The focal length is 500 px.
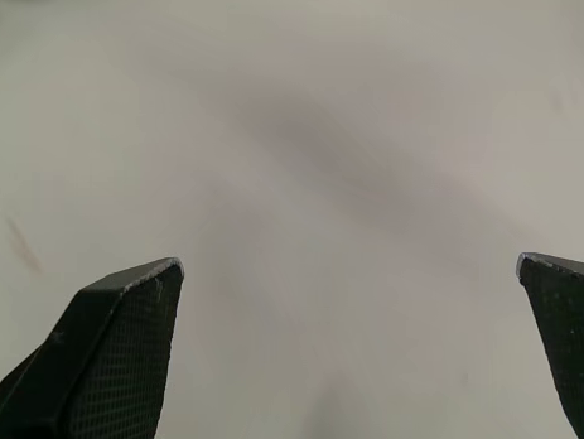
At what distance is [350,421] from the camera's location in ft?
0.438

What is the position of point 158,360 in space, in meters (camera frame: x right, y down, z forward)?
(-0.023, 0.024, 0.085)

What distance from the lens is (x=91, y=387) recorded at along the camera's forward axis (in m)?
0.061

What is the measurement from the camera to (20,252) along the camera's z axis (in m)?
0.165

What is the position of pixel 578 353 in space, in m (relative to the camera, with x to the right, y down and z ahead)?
(0.047, 0.022, 0.078)

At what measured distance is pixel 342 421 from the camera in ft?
0.438

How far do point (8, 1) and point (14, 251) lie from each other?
4.76 inches

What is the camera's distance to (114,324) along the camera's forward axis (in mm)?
68

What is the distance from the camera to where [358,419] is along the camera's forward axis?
133 mm

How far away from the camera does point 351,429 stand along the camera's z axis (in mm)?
132

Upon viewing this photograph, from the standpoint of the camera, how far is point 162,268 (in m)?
0.093

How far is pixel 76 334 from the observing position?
0.065m

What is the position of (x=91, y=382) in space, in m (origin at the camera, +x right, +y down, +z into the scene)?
(-0.025, 0.020, 0.061)
